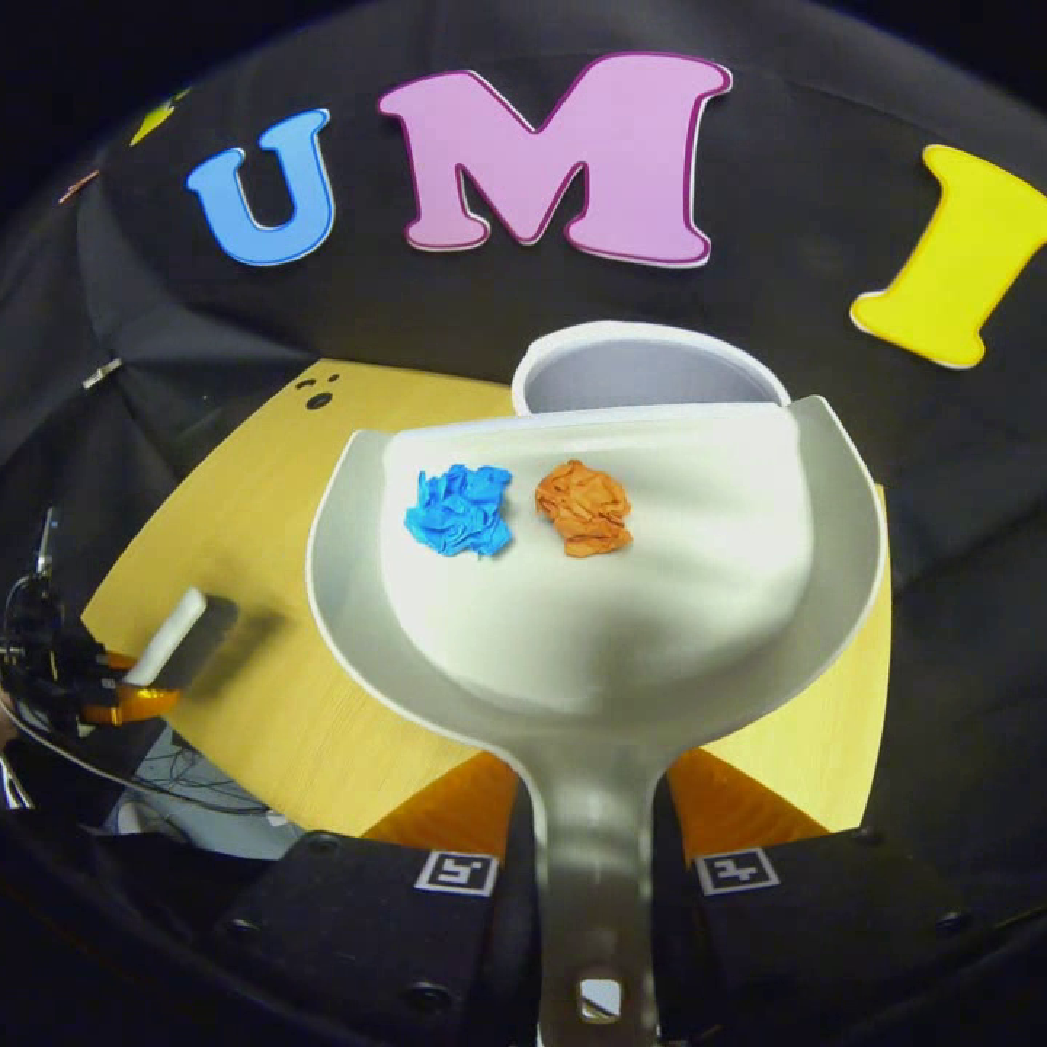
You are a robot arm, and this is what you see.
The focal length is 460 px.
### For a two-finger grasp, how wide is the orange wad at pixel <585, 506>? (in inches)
about 1.2 inches

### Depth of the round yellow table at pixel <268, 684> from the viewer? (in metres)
about 0.291 metres

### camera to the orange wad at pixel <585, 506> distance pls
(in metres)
about 0.160 metres

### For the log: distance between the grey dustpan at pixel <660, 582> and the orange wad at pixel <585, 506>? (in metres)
about 0.039 metres

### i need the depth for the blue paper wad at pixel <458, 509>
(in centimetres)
about 16.4 centimetres

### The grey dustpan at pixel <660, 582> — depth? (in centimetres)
about 15.4 centimetres

